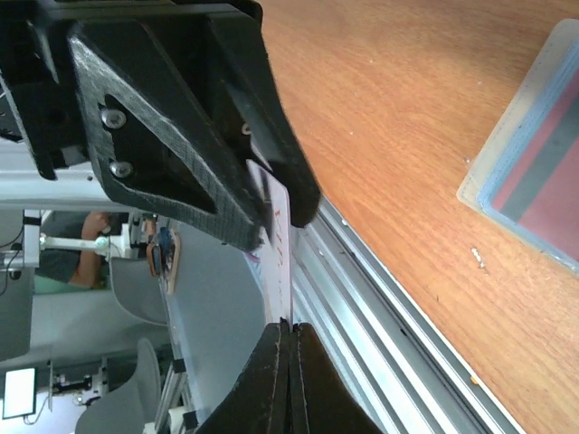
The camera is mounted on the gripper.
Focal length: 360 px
Prompt: Sideways and up-down adjustment to point the claw at the white card (cm)?
Response: left 0.6 / up 1.2

